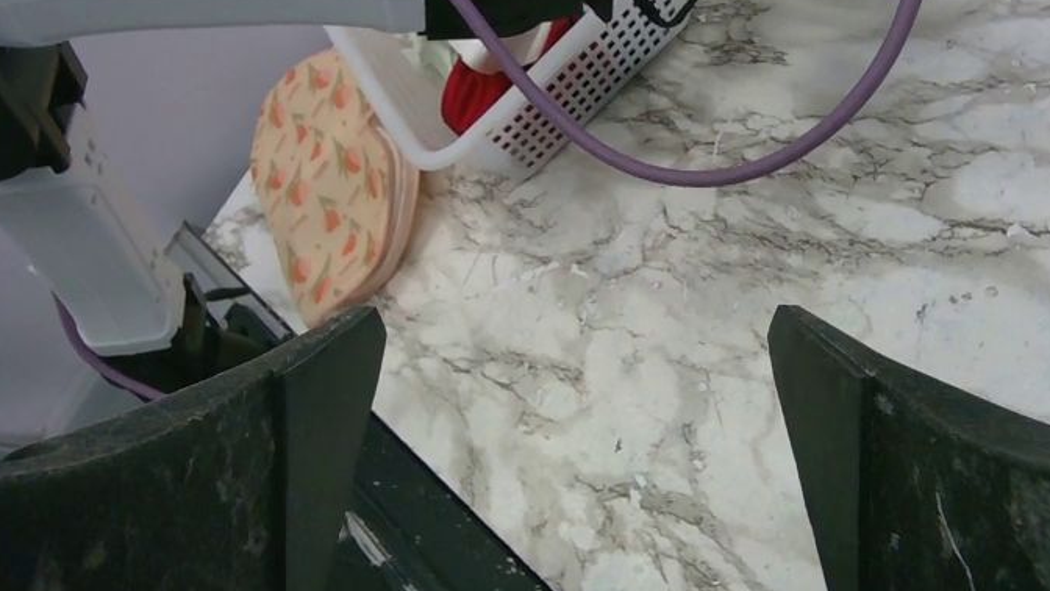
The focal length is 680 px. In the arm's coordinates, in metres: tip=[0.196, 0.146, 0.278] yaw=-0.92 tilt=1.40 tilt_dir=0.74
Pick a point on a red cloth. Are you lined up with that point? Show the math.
Red cloth: at (472, 91)
Where the gripper would land if lowered vertically: (829, 478)
Offset right in the image ~ -0.214 m
Offset up in the image ~ 0.302 m
Image right, in the arm's axes = (cos(yaw), sin(yaw)) = (cos(-0.92), sin(-0.92)) = (0.606, -0.796)
Image up, in the arm's axes = (-sin(yaw), cos(yaw)) = (0.796, 0.606)
Move = offset right * image right + offset up * image up = -0.214 * (0.606, -0.796) + 0.302 * (0.796, 0.606) = (0.111, 0.353) m
New position = tip + move = (0.196, 0.146) + (0.111, 0.353) = (0.307, 0.499) m
Length of the move = sqrt(0.111**2 + 0.353**2) = 0.370 m
Lined up (within 0.02 m)? 0.370 >= 0.02, so no
